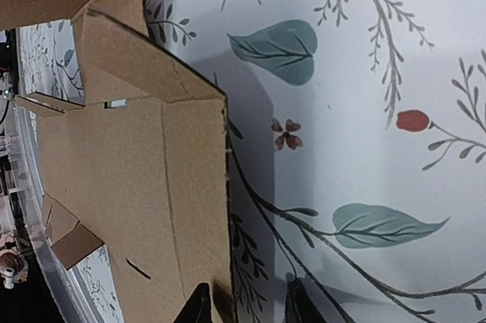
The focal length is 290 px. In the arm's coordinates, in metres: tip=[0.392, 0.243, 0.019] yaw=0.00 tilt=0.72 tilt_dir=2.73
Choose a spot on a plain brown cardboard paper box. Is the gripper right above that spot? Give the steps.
Plain brown cardboard paper box: at (135, 173)
Where the gripper would land: (265, 280)
Error right in the image ≈ -0.080 m
Error up in the image ≈ 0.032 m
Image right, in the arm's axes = (cos(yaw), sin(yaw)) = (cos(0.00), sin(0.00)) = (1.000, 0.000)
Image up, in the arm's axes = (-sin(yaw), cos(yaw)) = (0.000, 1.000)
Move = error right × image right + error up × image up = -0.080 × (1.000, 0.000) + 0.032 × (0.000, 1.000) = (-0.080, 0.032) m
New position = tip + move = (0.392, 0.243) + (-0.080, 0.032) = (0.312, 0.275) m
Distance to move = √((-0.080)² + 0.032²) = 0.086 m
Lined up (within 0.02 m)? 0.086 ≥ 0.02, so no
